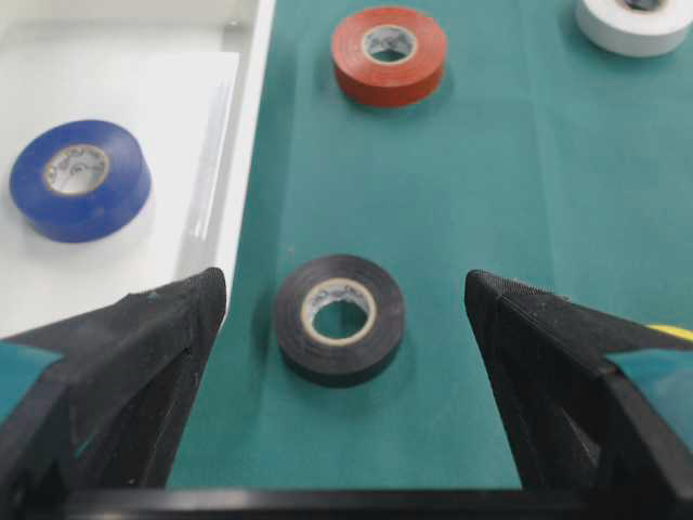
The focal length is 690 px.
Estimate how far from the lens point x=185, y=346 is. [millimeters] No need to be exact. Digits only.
139
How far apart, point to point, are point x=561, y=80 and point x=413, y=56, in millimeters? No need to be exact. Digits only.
98
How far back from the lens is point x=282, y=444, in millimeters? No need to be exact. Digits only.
324
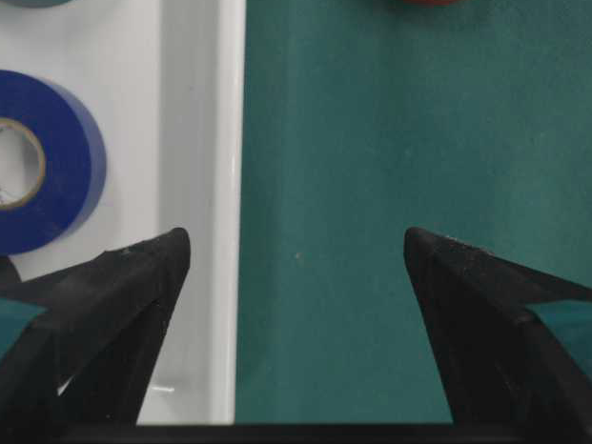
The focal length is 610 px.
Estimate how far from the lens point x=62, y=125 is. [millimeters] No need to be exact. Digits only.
242
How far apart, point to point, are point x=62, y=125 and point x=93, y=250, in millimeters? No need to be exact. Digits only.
58
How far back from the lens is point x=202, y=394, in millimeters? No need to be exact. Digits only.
248
